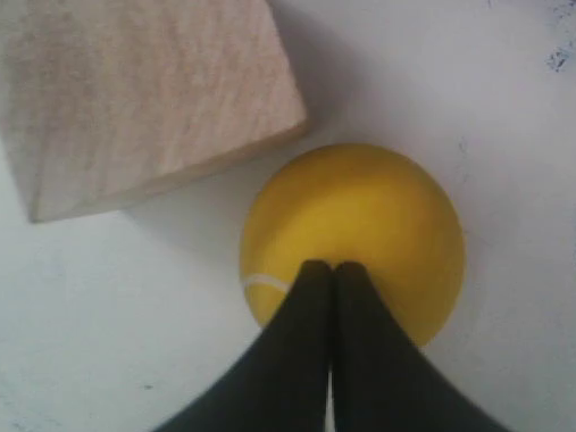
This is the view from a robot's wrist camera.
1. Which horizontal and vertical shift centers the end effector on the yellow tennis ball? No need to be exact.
right: 1cm, up: 2cm
